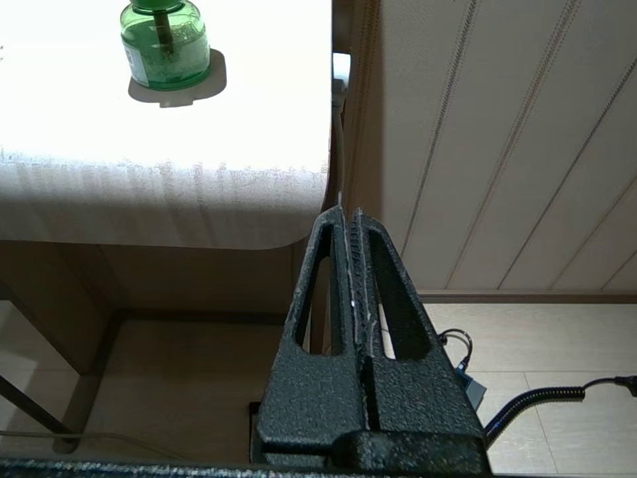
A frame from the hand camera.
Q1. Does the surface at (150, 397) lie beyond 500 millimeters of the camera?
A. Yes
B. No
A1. A

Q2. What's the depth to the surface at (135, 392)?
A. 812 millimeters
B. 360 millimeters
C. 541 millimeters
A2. A

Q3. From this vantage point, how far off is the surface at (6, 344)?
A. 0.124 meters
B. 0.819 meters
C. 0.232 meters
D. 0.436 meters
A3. B

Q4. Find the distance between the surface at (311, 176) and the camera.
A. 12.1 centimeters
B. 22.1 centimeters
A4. B

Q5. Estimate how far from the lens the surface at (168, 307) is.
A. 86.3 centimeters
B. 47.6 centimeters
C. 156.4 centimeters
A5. A

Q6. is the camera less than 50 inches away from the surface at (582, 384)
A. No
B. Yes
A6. B

